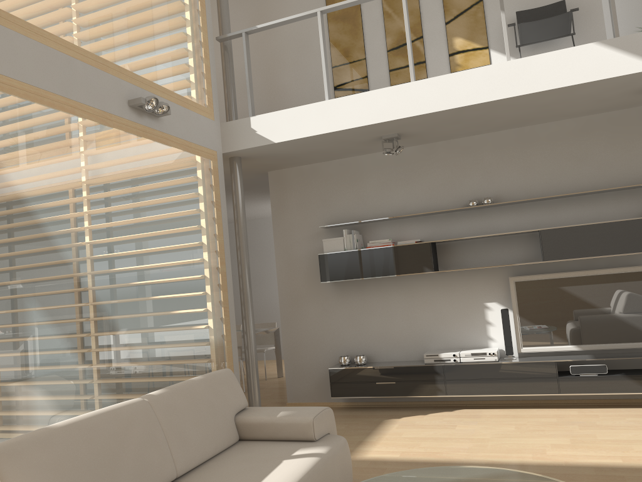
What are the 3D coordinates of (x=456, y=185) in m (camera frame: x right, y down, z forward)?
(1.39, -0.57, 5.71)

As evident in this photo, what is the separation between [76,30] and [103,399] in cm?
249

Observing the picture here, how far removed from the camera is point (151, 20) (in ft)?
15.1

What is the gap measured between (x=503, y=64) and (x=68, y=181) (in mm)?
3420

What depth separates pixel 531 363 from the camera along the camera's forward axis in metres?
5.11

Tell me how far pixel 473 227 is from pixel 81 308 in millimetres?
3755

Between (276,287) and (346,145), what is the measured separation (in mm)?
5427

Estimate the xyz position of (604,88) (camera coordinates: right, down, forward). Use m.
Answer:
(2.29, -1.23, 4.49)

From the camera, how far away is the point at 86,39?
3.88 metres

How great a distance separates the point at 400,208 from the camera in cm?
591

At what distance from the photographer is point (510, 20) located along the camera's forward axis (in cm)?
559

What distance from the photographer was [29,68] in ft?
11.1

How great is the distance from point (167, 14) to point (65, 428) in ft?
12.2

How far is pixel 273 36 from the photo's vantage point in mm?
6548

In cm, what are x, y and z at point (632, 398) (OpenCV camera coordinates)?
(284, 144, 507)

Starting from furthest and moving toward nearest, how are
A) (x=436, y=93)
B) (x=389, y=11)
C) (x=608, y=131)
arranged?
(x=389, y=11), (x=608, y=131), (x=436, y=93)

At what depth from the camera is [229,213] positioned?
964cm

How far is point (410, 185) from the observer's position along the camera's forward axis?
5884 millimetres

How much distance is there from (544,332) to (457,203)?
151 centimetres

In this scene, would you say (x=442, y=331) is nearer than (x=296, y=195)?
Yes

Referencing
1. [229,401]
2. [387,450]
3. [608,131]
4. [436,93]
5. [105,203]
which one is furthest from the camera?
[608,131]

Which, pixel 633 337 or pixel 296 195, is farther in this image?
pixel 296 195

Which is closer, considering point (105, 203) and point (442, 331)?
point (105, 203)
